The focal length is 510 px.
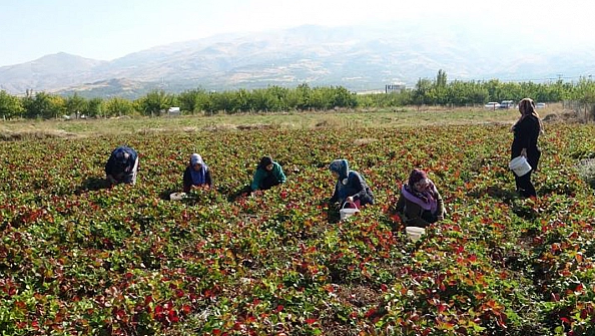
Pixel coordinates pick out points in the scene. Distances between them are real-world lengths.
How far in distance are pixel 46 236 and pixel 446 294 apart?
19.1 feet

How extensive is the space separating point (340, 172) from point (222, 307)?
4998 mm

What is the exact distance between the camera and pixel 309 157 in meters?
17.5

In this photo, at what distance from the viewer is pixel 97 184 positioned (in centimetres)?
1346

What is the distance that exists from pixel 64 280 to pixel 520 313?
5.17 meters

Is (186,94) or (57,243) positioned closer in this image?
(57,243)

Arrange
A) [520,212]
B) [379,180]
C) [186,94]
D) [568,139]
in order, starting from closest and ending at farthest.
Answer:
[520,212] → [379,180] → [568,139] → [186,94]

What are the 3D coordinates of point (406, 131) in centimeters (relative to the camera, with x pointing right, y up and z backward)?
(528, 175, -2509)

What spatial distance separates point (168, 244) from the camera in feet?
24.7

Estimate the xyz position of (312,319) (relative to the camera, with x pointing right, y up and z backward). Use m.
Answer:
(0.13, -1.41, -4.77)

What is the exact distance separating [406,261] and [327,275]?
1.34 meters

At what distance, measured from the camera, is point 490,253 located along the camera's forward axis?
686cm

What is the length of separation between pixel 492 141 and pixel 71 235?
16016mm

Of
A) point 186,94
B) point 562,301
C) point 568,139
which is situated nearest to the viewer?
point 562,301

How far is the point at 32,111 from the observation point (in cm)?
6372

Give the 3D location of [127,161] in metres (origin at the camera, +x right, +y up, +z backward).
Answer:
(-4.27, 0.15, -12.86)

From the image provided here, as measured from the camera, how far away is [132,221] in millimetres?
8821

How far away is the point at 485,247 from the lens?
6679 mm

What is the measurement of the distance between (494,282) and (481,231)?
6.76ft

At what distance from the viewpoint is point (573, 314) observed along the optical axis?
455cm

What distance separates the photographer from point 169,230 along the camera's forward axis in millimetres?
8155

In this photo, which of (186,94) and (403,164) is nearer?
(403,164)

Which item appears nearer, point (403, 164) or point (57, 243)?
point (57, 243)
